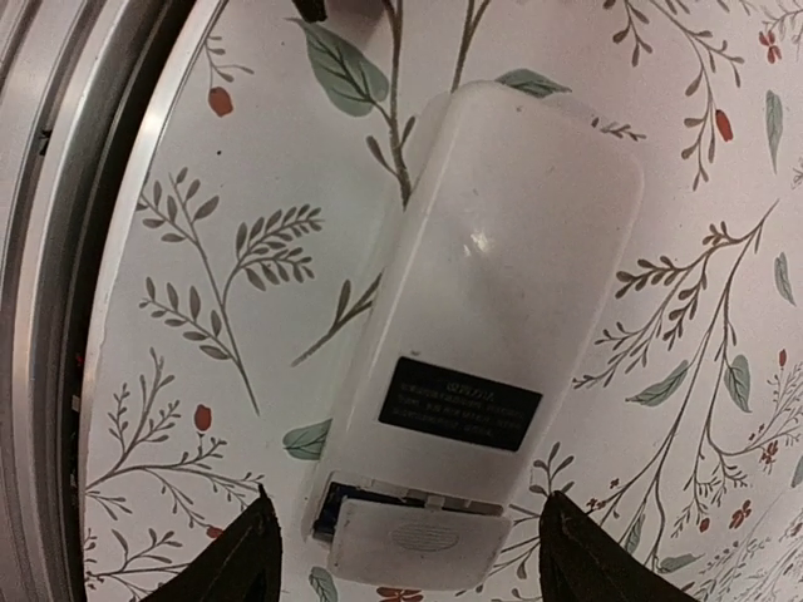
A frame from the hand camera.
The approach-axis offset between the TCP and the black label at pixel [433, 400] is 0.6 inches.
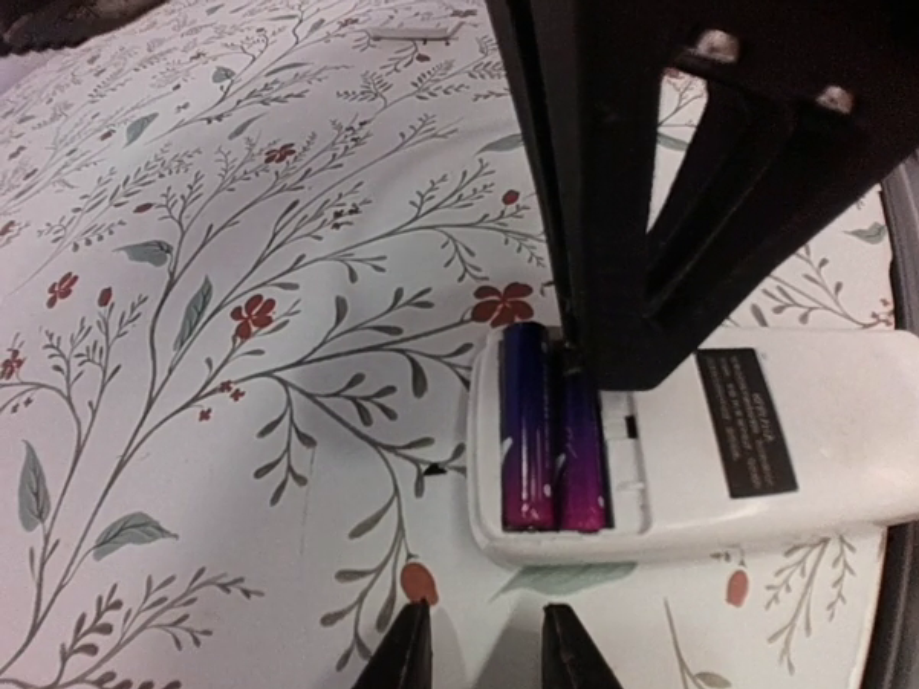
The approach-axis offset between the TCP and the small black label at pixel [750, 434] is 0.9 inches.
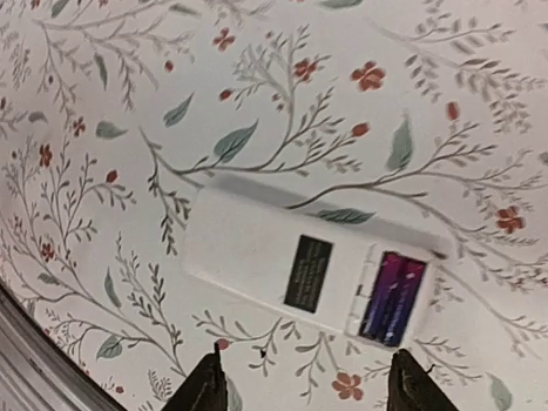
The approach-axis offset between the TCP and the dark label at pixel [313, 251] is 3.6 inches.
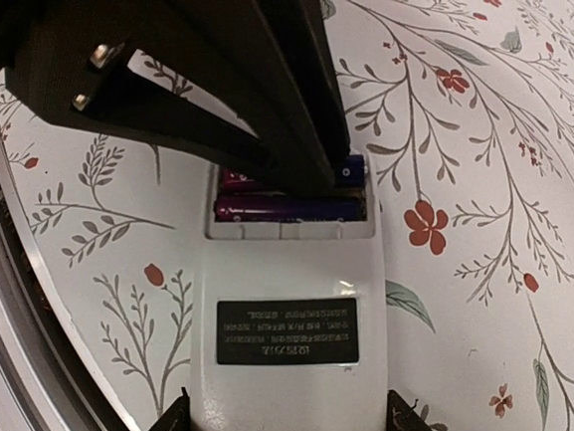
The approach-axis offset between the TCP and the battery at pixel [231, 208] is 1.2 inches.
